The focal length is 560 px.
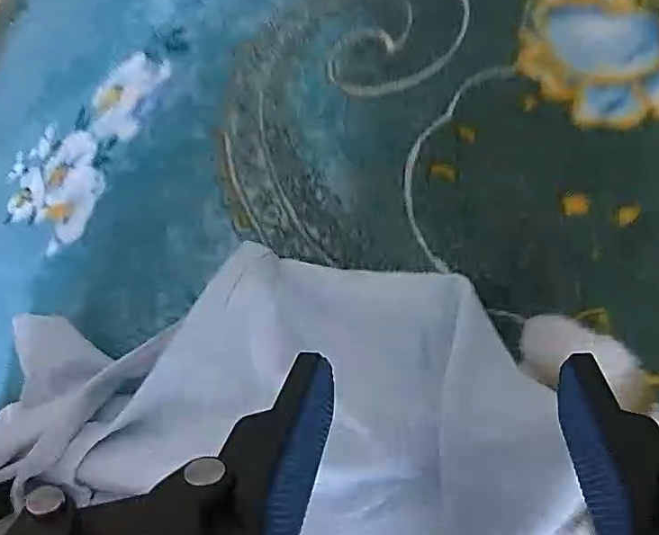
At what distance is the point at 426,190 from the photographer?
225 mm

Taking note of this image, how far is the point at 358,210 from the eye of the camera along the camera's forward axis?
0.24 m

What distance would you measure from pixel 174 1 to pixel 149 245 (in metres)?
0.21

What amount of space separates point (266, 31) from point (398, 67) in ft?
0.35

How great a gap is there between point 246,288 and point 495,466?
0.12 m

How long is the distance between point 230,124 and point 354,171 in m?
0.10

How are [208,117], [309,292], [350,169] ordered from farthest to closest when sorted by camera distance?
[208,117]
[350,169]
[309,292]

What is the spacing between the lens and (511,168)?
206mm

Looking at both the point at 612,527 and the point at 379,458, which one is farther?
the point at 379,458

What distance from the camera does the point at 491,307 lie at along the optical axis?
19.6 cm

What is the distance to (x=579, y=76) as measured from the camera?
7.88 inches

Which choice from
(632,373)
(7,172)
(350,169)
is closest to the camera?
(632,373)

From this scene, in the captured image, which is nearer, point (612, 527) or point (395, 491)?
point (612, 527)

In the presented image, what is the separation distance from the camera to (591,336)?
0.17m

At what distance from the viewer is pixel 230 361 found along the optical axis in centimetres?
22.0

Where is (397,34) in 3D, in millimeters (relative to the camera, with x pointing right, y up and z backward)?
(31, 116, -259)

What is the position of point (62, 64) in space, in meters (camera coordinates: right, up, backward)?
(-0.274, 0.190, -0.478)

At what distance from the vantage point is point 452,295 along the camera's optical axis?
0.19 m

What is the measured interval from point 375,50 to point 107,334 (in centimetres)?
22.3

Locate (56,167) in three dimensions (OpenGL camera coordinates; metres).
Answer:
(-0.232, 0.077, -0.418)

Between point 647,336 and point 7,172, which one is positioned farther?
point 7,172

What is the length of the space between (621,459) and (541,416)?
8.9 centimetres

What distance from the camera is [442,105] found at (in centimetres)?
23.2
